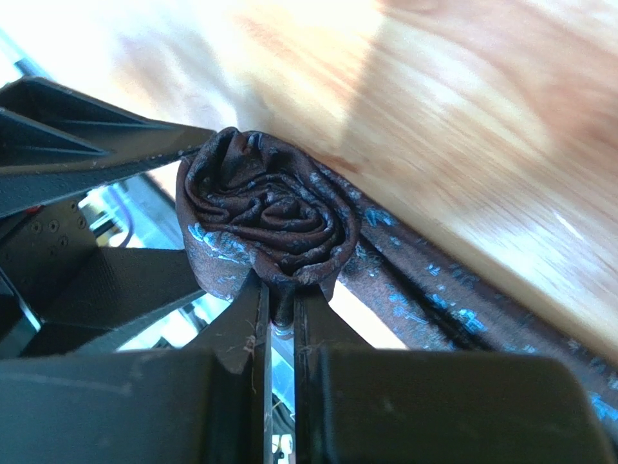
Question: the depth at the unrolled strip near (481, 328) (cm)?
Answer: 11.8

Question: Work out how far the rolled coil near (268, 213) is from the camera's viewpoint. [cm]
Answer: 13.5

Question: From this vantage point, how far off is the surface at (99, 110) (cm)?
Answer: 15.6

Question: I want to know how far the surface at (87, 327) is from the camera. [cm]
Answer: 17.3

